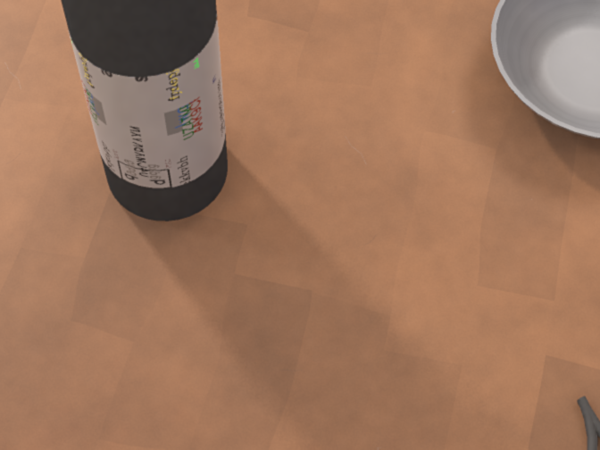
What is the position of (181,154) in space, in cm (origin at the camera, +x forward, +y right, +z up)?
(64.0, -6.6, 3.9)

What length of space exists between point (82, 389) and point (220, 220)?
0.13 m

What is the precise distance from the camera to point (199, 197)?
27.18 inches

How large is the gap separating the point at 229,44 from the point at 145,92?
194 millimetres

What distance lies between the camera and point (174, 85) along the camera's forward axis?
0.58 metres

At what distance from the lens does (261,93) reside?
0.75m

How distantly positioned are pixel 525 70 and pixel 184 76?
266 mm

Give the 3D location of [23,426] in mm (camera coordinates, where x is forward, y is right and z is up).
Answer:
(638, -154, -112)

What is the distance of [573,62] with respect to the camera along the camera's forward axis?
0.76 meters

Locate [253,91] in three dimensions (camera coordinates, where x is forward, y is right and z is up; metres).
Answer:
(0.747, -0.030, 0.086)

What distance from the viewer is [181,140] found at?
0.63 m

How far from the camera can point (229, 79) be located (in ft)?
2.46

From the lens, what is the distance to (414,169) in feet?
2.37

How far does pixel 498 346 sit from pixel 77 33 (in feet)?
0.97

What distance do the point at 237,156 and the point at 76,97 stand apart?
11.4cm

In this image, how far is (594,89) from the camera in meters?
0.75

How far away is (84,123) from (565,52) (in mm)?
316

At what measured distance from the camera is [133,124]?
1.993 ft
